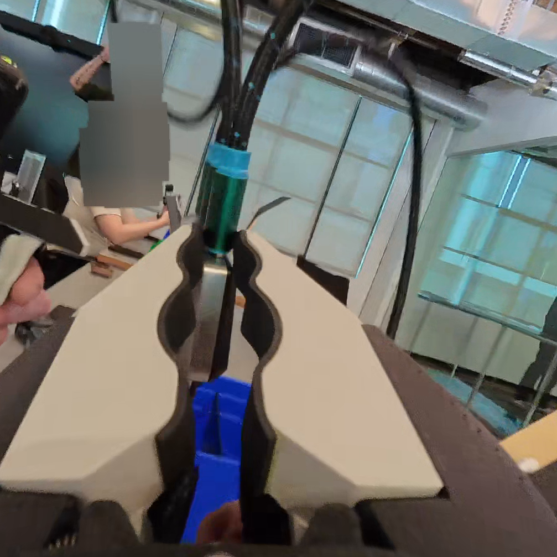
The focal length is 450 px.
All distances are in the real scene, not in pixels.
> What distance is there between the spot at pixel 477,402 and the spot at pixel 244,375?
Best guess: 13.0 ft.
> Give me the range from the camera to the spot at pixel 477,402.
Around 14.5 ft.
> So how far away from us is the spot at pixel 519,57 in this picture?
11.6 ft or so.
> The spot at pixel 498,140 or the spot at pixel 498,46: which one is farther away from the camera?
It's the spot at pixel 498,140.
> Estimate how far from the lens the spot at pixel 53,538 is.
Roughly 0.2 ft from the viewpoint.
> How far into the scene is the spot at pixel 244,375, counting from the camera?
That's 3.5 ft.
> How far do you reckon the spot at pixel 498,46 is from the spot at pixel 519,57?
Roughly 0.7 ft in a straight line.
